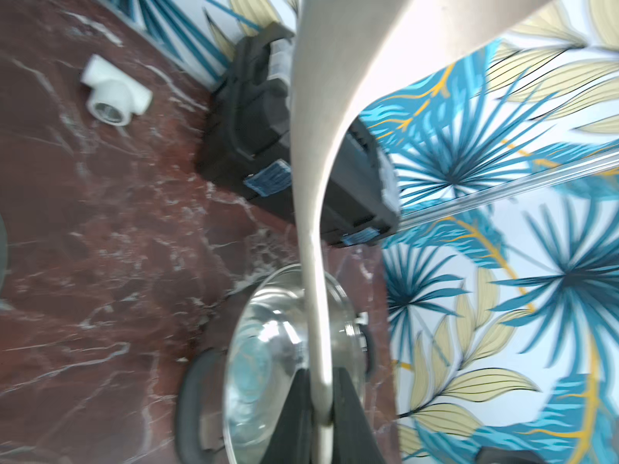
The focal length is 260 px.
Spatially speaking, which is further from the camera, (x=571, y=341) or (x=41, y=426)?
(x=571, y=341)

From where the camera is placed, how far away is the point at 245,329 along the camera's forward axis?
407 millimetres

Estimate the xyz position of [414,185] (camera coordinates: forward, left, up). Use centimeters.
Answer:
(77.9, -32.2, 13.4)

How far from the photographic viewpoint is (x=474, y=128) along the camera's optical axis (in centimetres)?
58.9

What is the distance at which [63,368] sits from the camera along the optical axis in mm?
253

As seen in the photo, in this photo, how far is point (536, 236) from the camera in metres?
0.688

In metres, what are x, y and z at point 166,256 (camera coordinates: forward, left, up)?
(0.346, 0.184, -0.030)

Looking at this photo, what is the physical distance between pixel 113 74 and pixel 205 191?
16.6 centimetres

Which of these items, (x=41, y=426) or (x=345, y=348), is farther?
(x=345, y=348)

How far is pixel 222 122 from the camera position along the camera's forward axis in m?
0.349

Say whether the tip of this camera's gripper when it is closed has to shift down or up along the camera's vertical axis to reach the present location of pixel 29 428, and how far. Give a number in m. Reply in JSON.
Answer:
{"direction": "down", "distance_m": 0.104}

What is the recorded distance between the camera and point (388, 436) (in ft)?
2.147

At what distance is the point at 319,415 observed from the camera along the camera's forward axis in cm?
7.6

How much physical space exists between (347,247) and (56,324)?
0.583 m

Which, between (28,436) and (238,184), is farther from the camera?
(238,184)

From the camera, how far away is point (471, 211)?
2.693 feet

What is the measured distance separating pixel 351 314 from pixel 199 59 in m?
0.483

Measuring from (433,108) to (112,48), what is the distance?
22.03 inches

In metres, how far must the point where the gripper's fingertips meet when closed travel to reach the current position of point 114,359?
0.289

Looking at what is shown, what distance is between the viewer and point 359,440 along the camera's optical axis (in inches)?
2.42

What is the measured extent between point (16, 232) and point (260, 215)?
0.304m

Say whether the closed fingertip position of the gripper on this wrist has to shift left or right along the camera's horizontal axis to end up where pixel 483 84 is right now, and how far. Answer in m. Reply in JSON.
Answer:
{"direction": "right", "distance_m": 0.337}

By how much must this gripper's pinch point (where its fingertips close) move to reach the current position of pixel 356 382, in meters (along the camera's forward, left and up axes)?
(0.319, -0.071, -0.175)

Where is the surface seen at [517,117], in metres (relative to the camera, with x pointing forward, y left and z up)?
(0.560, -0.466, 0.240)

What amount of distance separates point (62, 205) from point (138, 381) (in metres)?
0.192

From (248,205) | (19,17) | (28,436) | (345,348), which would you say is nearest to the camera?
(28,436)

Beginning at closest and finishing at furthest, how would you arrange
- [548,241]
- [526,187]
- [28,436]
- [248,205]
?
[28,436] → [248,205] → [548,241] → [526,187]
